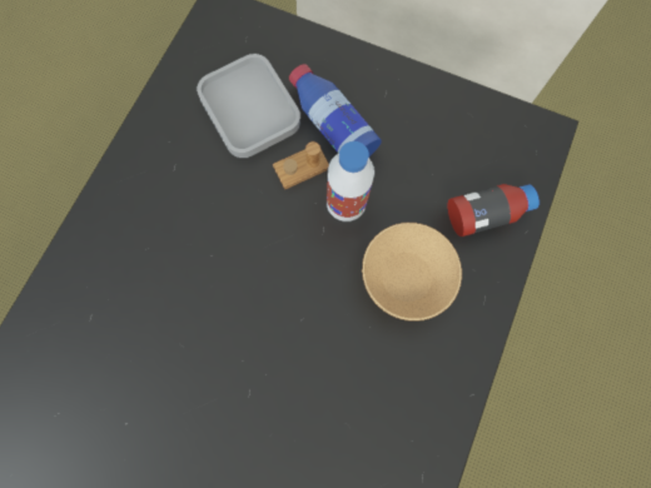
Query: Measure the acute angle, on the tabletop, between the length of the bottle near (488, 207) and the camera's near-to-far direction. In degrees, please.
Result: Approx. 70 degrees.
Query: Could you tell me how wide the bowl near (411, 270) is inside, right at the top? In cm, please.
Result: Approx. 10.8 cm.
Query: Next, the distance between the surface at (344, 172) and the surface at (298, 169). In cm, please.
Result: Approx. 14.6 cm.
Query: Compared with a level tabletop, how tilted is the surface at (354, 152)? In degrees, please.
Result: Approx. 0 degrees.
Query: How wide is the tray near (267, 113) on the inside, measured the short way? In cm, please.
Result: Approx. 9.4 cm.
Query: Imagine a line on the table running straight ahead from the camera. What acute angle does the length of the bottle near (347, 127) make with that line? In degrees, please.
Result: Approx. 40 degrees.
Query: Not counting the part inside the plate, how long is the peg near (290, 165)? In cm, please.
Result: Approx. 1.1 cm.
